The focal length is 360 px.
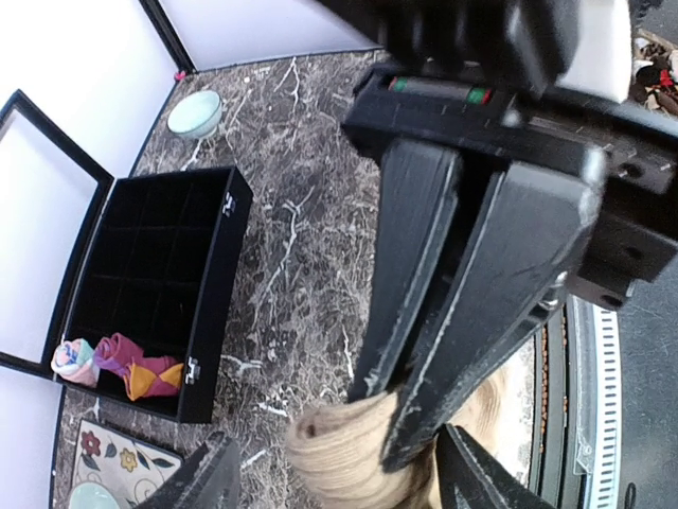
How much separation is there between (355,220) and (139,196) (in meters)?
0.356

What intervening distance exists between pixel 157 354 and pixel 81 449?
0.233 m

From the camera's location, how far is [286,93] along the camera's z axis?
0.658m

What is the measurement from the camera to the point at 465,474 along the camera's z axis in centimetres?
6.7

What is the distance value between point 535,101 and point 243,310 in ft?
1.508

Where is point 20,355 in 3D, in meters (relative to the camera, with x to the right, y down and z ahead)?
(-0.458, 0.147, 0.387)

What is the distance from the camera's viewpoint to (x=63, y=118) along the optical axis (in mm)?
484

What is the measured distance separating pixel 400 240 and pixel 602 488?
0.473 meters

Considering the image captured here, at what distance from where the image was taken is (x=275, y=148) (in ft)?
1.960

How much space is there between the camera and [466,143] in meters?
0.073

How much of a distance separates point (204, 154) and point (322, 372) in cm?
44.6

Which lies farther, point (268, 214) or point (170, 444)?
point (268, 214)

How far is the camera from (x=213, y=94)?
0.614 meters

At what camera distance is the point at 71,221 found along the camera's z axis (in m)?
0.498

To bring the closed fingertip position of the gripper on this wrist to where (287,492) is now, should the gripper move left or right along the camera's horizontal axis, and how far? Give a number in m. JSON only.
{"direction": "left", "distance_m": 0.054}

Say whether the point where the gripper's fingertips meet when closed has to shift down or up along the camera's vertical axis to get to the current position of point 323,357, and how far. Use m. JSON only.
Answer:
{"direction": "down", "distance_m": 0.071}

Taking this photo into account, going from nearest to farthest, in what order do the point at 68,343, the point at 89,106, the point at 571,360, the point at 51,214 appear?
the point at 571,360 < the point at 68,343 < the point at 51,214 < the point at 89,106

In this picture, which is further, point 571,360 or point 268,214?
point 268,214

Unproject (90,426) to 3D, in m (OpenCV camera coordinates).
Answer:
(-0.367, 0.261, 0.431)

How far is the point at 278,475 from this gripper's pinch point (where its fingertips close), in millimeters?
366

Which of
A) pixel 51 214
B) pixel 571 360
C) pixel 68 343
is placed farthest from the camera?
pixel 51 214

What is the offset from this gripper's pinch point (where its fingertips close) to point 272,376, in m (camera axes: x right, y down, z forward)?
(-0.075, 0.098, 0.346)

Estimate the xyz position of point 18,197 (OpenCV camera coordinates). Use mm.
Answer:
(-462, -86, 396)

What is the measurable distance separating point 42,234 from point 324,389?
1.599ft

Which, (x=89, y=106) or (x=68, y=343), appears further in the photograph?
(x=89, y=106)

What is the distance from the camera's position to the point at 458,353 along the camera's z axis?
2.81 inches

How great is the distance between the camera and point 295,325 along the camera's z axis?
46.2cm
